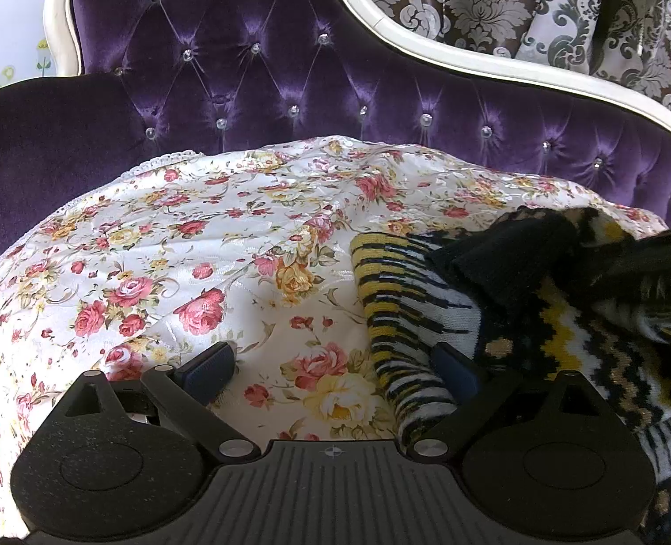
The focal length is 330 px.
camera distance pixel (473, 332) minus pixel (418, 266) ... -2.6 centimetres
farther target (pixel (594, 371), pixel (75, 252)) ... pixel (75, 252)
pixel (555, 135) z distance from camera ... 36.8 centimetres
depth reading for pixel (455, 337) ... 14.1 centimetres
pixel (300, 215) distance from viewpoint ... 24.0 centimetres
